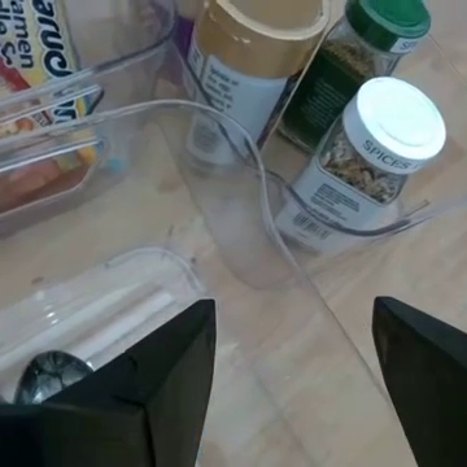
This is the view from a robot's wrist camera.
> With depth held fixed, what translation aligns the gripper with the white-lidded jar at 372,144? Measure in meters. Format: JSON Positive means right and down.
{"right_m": 0.040, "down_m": -0.032}
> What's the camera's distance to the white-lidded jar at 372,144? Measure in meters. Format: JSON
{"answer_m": 0.174}
